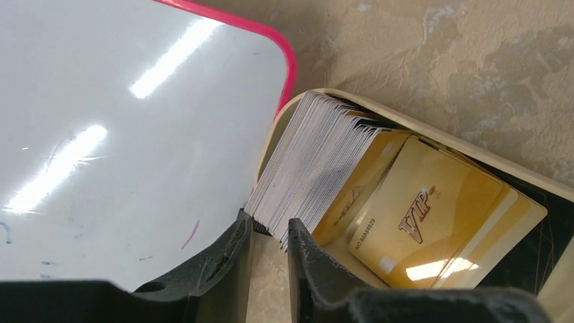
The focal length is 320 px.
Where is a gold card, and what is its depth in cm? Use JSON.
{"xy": [432, 213], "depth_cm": 17.9}
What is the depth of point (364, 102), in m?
0.165
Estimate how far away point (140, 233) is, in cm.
23.6
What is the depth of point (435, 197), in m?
0.177
